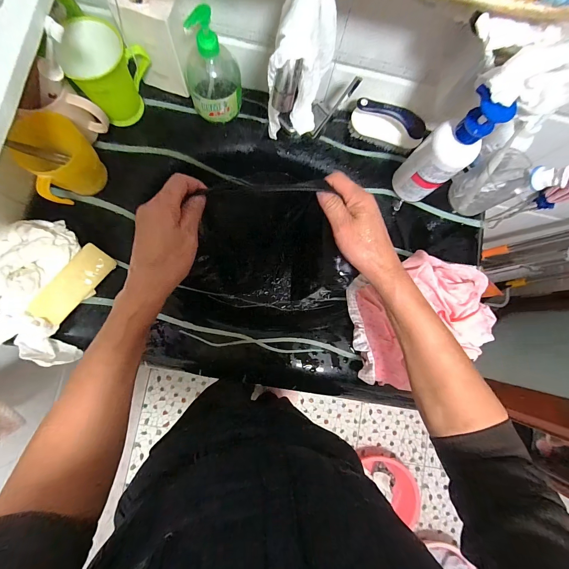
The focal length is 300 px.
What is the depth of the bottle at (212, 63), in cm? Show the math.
Opposite edges: (205, 3), (217, 123)
Actual span across the view ~ 18.9 cm
Span in the image = sqrt((217 - 205)**2 + (123 - 3)**2) = 121 px
Depth = focal length * actual span / span in the image = 300 * 18.9 / 121 = 46.9 cm
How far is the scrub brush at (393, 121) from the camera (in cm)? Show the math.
Opposite edges: (351, 114), (428, 135)
Actual span across the view ~ 14.5 cm
Span in the image = sqrt((428 - 351)**2 + (135 - 114)**2) = 80 px
Depth = focal length * actual span / span in the image = 300 * 14.5 / 80 = 54.4 cm
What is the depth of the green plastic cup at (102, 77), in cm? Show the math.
Opposite edges: (64, 25), (143, 109)
Actual span across the view ~ 18.5 cm
Span in the image = sqrt((143 - 64)**2 + (109 - 25)**2) = 115 px
Depth = focal length * actual span / span in the image = 300 * 18.5 / 115 = 48.3 cm
